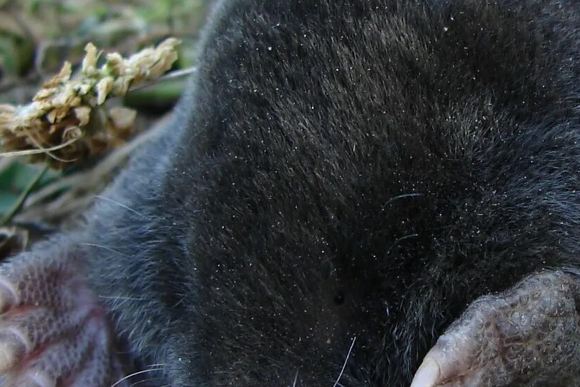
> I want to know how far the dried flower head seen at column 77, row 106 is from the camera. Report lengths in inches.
6.8 inches
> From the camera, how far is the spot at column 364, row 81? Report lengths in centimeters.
14.9 centimeters
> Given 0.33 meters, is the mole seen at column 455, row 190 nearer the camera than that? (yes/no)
Yes
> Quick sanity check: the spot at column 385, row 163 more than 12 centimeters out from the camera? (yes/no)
Yes
